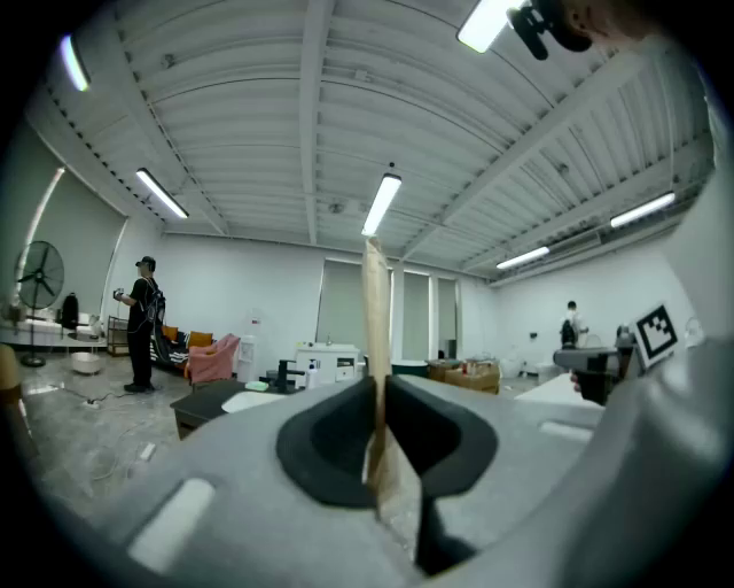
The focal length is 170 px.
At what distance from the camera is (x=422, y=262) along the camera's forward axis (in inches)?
143.65

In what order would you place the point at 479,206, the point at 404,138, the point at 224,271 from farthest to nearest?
the point at 224,271 > the point at 479,206 > the point at 404,138

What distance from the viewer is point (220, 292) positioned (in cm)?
257.3

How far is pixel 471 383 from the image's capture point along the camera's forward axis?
2117mm

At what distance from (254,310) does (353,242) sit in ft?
7.147

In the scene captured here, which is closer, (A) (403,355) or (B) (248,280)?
(B) (248,280)

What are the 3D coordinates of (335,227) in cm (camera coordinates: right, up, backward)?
(-67.3, 112.0, -287.2)

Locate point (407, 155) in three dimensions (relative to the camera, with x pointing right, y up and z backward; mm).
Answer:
(338, 1381, -1468)

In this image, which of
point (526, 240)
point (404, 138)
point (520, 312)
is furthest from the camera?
point (520, 312)

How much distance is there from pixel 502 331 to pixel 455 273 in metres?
2.067

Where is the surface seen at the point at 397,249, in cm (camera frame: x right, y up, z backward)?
(48.5, 88.5, -353.1)

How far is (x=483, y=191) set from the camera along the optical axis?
5.149ft

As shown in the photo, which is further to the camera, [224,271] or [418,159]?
[224,271]

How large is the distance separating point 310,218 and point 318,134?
1.218 m

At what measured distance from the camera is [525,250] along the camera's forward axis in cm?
285.7

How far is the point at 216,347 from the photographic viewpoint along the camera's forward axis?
1792 mm

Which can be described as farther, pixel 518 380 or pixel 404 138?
pixel 518 380

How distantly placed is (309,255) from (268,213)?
1.105 m

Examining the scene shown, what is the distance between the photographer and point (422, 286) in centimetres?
391.5

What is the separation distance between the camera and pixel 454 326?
399.1cm

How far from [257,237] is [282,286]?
3.492ft

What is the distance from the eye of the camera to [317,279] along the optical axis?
10.567 feet

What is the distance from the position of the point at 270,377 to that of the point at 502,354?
17.330 ft
